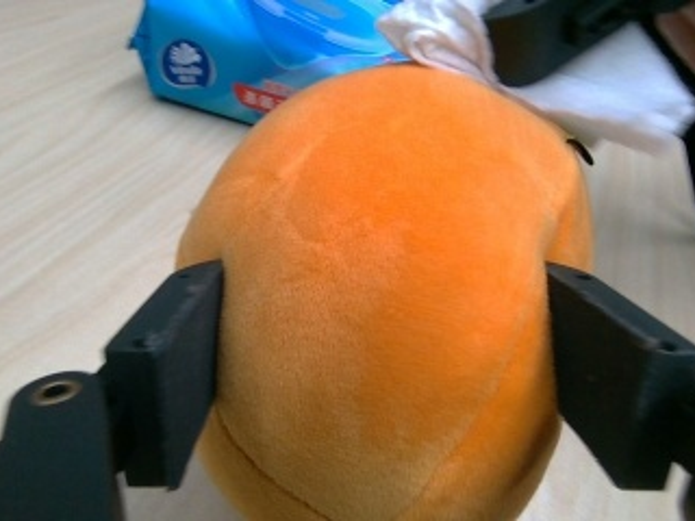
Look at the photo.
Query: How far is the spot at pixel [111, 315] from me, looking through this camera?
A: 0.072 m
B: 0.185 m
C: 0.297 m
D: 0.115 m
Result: B
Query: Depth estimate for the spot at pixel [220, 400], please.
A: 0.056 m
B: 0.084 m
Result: B
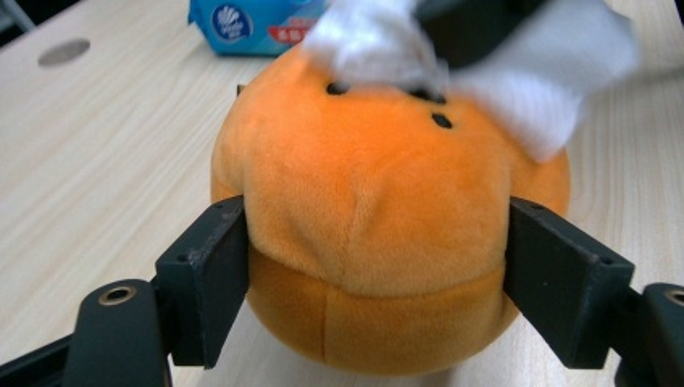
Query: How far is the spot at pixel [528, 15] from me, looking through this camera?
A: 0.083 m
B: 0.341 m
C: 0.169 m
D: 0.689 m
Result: A
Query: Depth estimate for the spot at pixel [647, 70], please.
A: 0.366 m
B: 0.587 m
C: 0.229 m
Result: C
